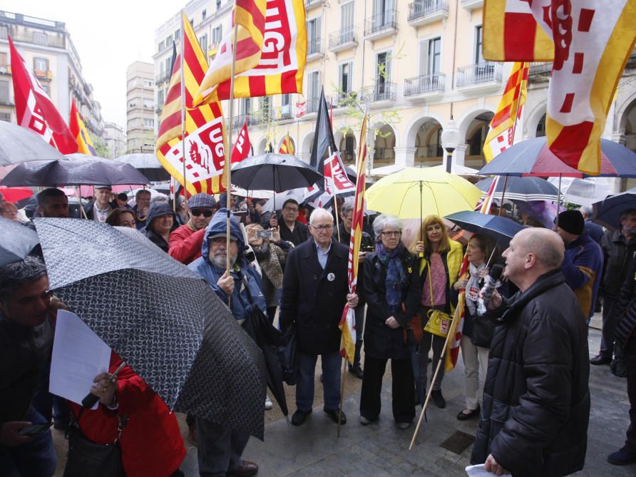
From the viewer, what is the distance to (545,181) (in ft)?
21.4

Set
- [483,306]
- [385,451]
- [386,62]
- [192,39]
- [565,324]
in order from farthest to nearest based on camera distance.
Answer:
[386,62], [192,39], [385,451], [483,306], [565,324]

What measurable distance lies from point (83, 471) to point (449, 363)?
3095 mm

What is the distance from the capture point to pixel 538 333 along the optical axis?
2050 mm

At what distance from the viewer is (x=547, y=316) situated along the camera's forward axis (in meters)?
2.05

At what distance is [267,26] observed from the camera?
3.85 meters

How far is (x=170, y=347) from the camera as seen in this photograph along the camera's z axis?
140 centimetres

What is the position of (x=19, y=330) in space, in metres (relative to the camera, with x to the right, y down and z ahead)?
(-1.30, 0.40, 1.89)

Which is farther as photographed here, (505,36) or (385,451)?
(385,451)

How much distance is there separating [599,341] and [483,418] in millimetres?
5003

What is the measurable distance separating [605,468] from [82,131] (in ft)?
28.0

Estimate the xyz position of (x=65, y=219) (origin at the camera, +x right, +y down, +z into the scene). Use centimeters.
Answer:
(-102, -7, 175)

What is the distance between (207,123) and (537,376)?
4.61 metres

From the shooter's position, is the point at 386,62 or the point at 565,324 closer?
the point at 565,324

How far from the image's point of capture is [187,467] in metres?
3.24

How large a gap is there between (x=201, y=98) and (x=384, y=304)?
234 centimetres

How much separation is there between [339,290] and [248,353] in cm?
217

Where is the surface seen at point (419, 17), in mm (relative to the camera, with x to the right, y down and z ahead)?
(5013, -10900, 21177)

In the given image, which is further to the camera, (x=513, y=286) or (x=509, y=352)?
(x=513, y=286)

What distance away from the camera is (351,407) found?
429 centimetres

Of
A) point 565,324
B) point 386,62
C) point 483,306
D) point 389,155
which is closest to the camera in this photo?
point 565,324

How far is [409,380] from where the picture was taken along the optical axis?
3888mm

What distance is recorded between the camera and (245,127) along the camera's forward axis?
7.84 metres
